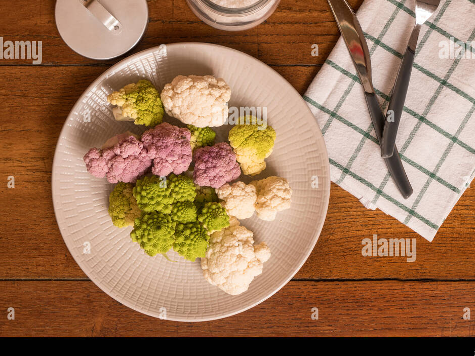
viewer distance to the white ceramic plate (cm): 50.1
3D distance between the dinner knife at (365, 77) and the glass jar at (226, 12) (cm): 14.9
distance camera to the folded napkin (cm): 50.7
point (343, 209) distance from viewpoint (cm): 52.2
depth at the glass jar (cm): 46.4
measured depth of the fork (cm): 49.8
